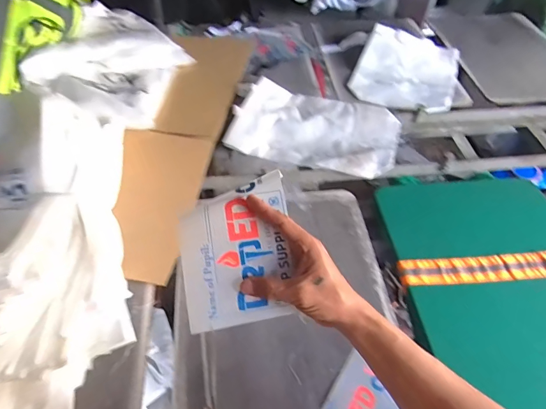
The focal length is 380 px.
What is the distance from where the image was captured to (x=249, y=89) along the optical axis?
1.06 meters

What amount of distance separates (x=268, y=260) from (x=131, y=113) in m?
0.63

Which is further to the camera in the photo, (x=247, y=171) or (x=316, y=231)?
(x=247, y=171)

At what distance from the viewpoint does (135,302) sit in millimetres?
708

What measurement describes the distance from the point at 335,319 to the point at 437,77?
3.479 feet

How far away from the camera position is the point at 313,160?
94.7 centimetres

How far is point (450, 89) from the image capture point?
1.13 m

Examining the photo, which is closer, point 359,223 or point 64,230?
point 64,230

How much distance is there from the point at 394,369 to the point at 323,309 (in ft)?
0.30

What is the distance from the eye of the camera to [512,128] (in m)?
1.16

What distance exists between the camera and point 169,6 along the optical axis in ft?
7.15

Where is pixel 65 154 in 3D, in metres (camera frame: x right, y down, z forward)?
(-0.361, -0.087, 0.654)

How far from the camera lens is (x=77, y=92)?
0.87 meters

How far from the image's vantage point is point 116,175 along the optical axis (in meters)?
0.77

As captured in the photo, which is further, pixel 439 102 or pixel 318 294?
pixel 439 102

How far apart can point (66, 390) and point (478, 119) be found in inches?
51.54

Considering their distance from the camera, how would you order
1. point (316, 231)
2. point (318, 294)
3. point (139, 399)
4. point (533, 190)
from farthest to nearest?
point (533, 190), point (316, 231), point (139, 399), point (318, 294)

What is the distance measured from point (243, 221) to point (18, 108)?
0.60 metres

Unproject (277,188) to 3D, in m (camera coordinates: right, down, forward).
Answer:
(0.005, -0.019, 0.433)

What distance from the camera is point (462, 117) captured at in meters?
1.23

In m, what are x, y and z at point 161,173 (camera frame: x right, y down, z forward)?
(-0.266, -0.074, 0.899)

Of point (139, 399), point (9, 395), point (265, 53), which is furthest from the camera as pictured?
point (265, 53)

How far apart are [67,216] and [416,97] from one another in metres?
0.98
